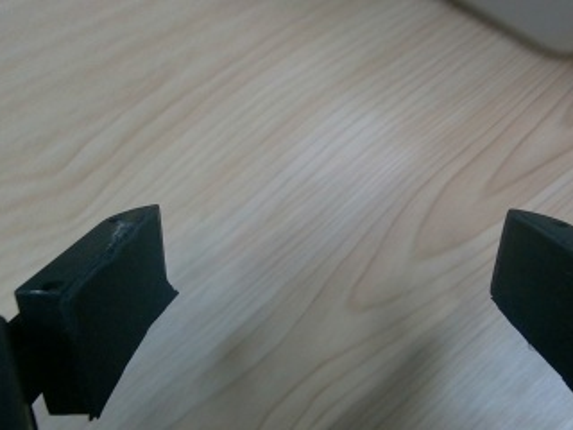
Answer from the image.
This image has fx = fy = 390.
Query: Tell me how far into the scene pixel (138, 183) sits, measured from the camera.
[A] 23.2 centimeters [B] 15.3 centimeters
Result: B
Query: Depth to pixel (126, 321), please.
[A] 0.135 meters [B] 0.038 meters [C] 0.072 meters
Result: C
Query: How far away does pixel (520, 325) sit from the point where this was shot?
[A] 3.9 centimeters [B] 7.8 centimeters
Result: B
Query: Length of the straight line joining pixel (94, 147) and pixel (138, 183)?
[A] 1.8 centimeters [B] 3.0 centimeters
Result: B
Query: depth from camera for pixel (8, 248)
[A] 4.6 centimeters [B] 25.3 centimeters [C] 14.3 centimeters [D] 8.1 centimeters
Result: C
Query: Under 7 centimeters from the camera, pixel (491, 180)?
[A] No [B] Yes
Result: A
